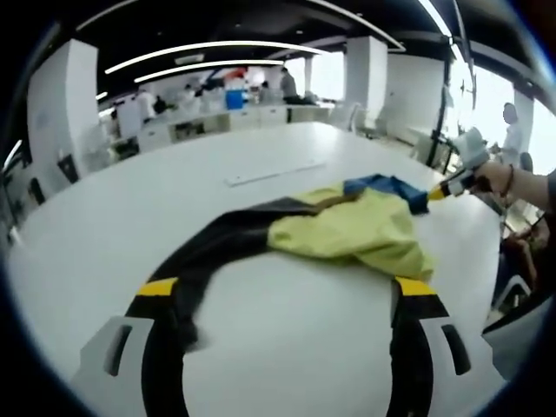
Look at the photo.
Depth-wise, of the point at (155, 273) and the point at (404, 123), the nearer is the point at (155, 273).
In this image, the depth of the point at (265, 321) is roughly 17.7cm.
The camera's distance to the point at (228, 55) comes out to 451.3cm.
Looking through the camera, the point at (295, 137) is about 79.1cm away.
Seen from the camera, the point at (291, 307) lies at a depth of 19.4cm.
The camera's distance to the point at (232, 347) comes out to 14.7cm.
